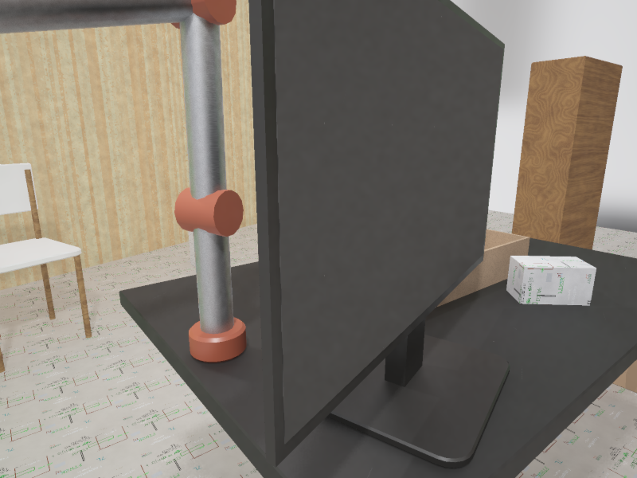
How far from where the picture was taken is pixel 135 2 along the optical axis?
1.345 ft

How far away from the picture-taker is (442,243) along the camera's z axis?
48.5 cm

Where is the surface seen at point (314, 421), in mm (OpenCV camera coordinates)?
(-3, 129, 296)

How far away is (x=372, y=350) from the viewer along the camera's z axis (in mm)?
361

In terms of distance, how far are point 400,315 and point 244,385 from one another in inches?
8.45

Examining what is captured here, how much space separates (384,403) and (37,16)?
48.8 centimetres

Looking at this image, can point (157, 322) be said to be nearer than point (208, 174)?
No

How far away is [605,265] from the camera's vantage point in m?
0.937

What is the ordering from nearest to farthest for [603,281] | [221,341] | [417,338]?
[417,338], [221,341], [603,281]

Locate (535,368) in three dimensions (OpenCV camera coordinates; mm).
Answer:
(274, 164, 532)

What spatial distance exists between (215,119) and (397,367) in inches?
13.94

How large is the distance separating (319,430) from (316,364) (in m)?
0.173

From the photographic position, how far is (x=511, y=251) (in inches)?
33.23

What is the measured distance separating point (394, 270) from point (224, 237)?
241 millimetres

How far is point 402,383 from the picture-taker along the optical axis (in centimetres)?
47.6

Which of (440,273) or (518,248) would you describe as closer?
(440,273)

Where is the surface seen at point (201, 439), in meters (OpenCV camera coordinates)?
(-0.393, 0.675, 1.418)

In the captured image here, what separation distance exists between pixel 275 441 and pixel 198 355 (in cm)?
31.3

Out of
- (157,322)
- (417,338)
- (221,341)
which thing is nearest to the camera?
(417,338)

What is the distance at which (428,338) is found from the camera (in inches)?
23.18

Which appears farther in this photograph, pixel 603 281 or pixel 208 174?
pixel 603 281

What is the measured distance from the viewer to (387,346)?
0.388 m

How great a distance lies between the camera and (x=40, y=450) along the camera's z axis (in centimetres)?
136.9
